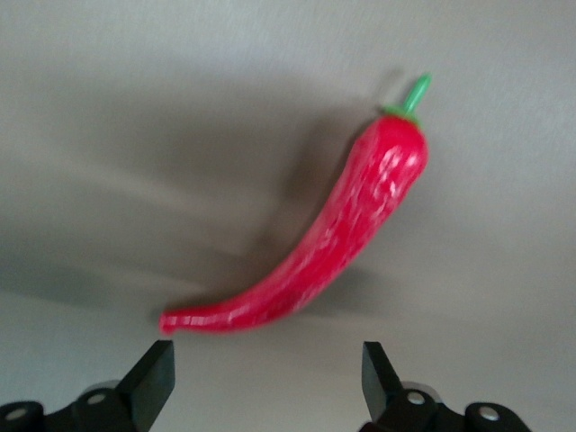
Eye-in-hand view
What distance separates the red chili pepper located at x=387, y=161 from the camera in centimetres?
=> 13.9 cm or so.
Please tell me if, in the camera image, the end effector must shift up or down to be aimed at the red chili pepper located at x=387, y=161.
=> Up from the camera's view.
